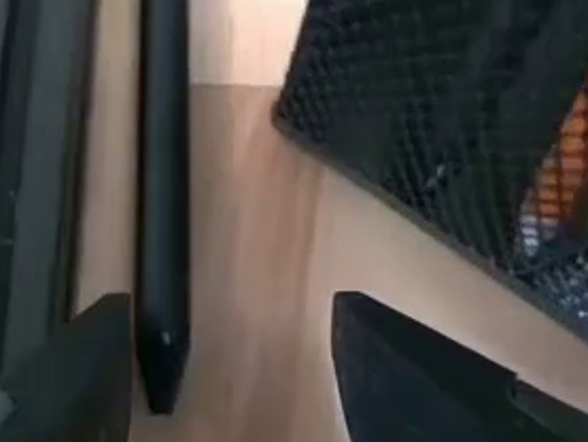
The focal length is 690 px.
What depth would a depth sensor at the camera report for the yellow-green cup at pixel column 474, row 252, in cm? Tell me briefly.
I don't see any yellow-green cup in this image.
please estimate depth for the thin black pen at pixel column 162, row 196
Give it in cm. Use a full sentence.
The distance between the camera and the thin black pen at pixel column 162, row 196 comes out to 12.2 cm.
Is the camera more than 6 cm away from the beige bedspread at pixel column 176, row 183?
I don't see a beige bedspread.
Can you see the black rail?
Yep.
